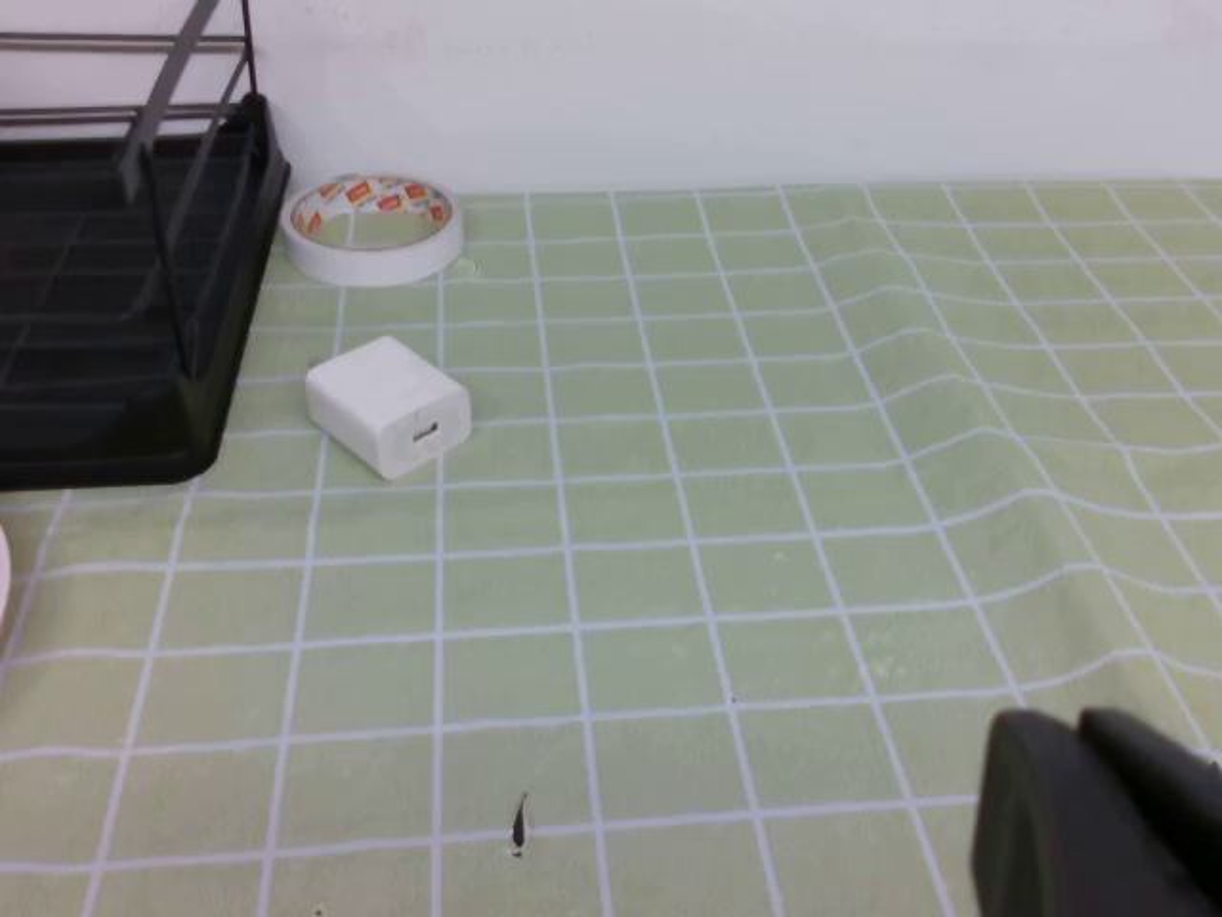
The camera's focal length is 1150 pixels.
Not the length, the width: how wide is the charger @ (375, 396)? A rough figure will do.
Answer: 0.06 meters.
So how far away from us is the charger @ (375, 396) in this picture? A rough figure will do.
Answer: 0.47 meters.
